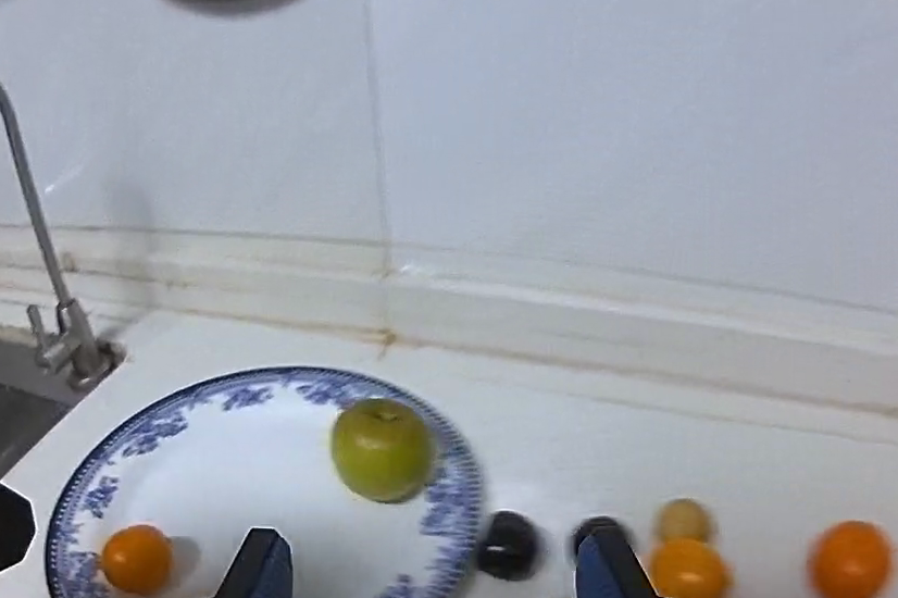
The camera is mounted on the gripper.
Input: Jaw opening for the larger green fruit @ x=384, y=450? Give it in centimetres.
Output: 4.8 cm.
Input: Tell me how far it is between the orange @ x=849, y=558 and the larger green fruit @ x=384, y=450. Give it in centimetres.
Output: 21.5 cm.
